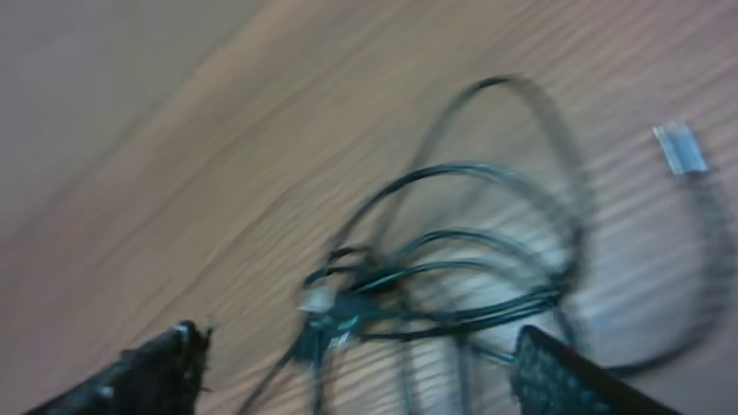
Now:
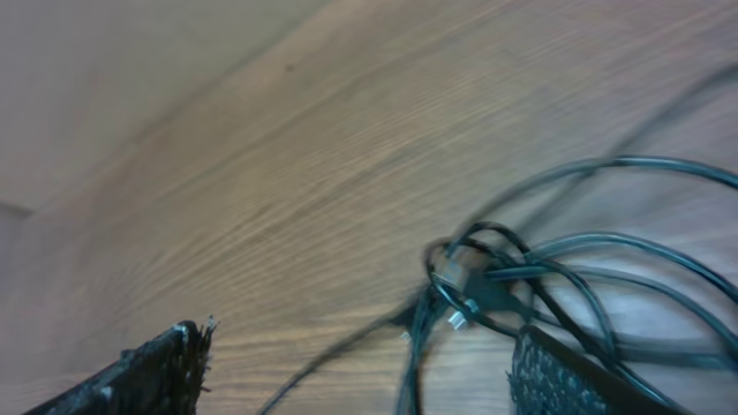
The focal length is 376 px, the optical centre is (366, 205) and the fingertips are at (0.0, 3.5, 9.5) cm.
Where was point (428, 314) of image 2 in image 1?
[319, 344]
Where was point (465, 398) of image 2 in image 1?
[369, 408]
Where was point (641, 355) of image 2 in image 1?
[482, 323]
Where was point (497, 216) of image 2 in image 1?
[354, 238]
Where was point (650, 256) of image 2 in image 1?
[473, 242]
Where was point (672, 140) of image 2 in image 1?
[458, 147]
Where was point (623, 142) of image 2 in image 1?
[414, 159]
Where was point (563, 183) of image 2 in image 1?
[387, 200]
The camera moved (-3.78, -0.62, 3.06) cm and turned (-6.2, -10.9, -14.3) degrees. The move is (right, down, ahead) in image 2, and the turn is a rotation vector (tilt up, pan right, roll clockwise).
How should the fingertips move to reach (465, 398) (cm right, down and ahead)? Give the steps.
Match in image 1: (369, 408)
Lens distortion: small
Corrected for the turn = (369, 408) rotated by (6.2, 10.9, 14.3) degrees = (395, 363)
Disparity in x = 395 - 465 = -70 px
Pixels from centre = 395 - 366 = 29 px
Depth = (focal length * move right - pixels from centre * move ahead) / disparity = (376 * (-3.78) - 29 * 3.06) / (-70) = (-1421.28 - 88.74) / (-70) = -1510.02 / (-70) = 21.6 cm
Right of the camera: about 5.8 cm
Down from the camera: about 11.2 cm
From the fingertips = (right, down, depth) - fingertips = (5.8, 11.2, 21.6) - (0.0, 3.5, 9.5) = (5.8, 7.7, 12.1) cm
Between the fingers? no
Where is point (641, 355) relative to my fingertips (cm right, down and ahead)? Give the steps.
Match in image 1: (482, 323)
Lens distortion: small
Corrected for the turn = (482, 323) rotated by (6.2, 10.9, 14.3) degrees = (530, 321)
Disparity in x = 530 - 641 = -111 px
Pixels from centre = 530 - 366 = 164 px
Depth = (focal length * move right - pixels from centre * move ahead) / disparity = (376 * (-3.78) - 164 * 3.06) / (-111) = (-1421.28 - 501.84) / (-111) = -1923.12 / (-111) = 17.3 cm
Right of the camera: about 12.9 cm
Down from the camera: about 7.0 cm
From the fingertips = (right, down, depth) - fingertips = (12.9, 7.0, 17.3) - (0.0, 3.5, 9.5) = (12.9, 3.5, 7.8) cm
Between the fingers? no
